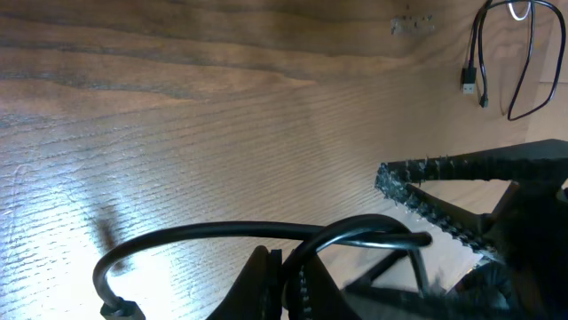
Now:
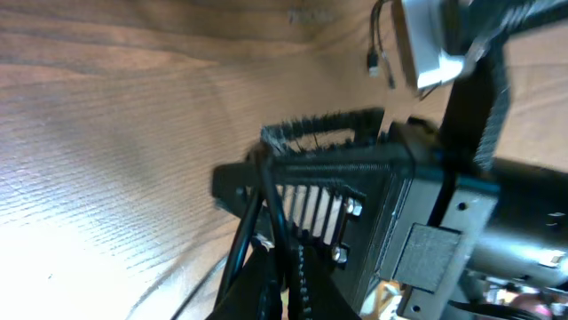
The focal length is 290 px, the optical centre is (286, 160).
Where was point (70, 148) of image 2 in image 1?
[158, 182]
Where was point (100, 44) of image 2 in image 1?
[198, 64]
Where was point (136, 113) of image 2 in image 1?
[226, 141]
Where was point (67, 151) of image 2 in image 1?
[154, 185]
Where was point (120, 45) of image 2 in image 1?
[218, 65]
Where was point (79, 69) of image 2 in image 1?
[174, 94]
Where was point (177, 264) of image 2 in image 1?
hidden
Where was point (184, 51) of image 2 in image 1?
[281, 69]
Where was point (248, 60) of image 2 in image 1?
[345, 78]
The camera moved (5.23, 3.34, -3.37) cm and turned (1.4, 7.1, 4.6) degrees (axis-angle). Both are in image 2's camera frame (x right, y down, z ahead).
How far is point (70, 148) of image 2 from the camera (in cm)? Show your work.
Same point in image 1: (158, 182)
Lens distortion: small
With the camera's turn undone = (158, 182) rotated by (-1.4, -7.1, -4.6) degrees = (115, 203)
Disparity in y = 203 − 148 = 55 px
Pixels from centre = 203 − 160 = 43 px
Depth = (focal length × move down − pixels from centre × move ahead) ÷ disparity = (290 × 3.34 − 43 × (-3.37)) ÷ 55 = (968.6 − (-144.91)) ÷ 55 = 1113.51 ÷ 55 = 20.2 cm
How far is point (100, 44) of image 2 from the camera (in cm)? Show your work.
Same point in image 1: (198, 64)
Lens distortion: small
With the camera's turn undone = (198, 64) rotated by (-1.4, -7.1, -4.6) degrees = (150, 76)
Disparity in x = 150 − 100 = 50 px
Pixels from centre = 150 − 286 = -136 px
Depth = (focal length × move right − pixels from centre × move ahead) ÷ disparity = (290 × 5.23 − (-136) × (-3.37)) ÷ 50 = (1516.7 − 458.32) ÷ 50 = 1058.38 ÷ 50 = 21.2 cm
